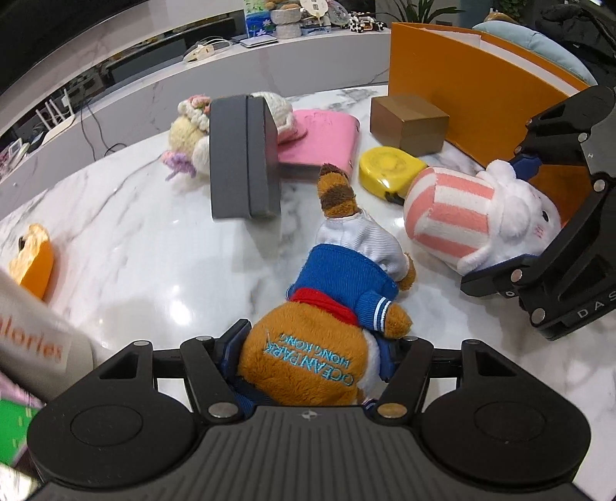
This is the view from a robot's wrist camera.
- further back: the white marble table located at [161, 270] or the blue sailor jacket located at [341, 275]: the white marble table
- dist the white marble table located at [161, 270] to the blue sailor jacket located at [341, 275]: 141 millimeters
- lens-to-tilted dark grey box located at [242, 162] distance: 154 millimeters
- the surface at [330, 285] depth from viewpoint: 124 millimeters
- closer: the surface at [246, 186] or the surface at [239, 42]: the surface at [246, 186]
- the surface at [237, 158] observed depth: 153 millimeters
- farther one between the surface at [313, 104] and the surface at [98, 85]: the surface at [98, 85]
- the surface at [283, 282] depth from viewpoint: 179 millimeters
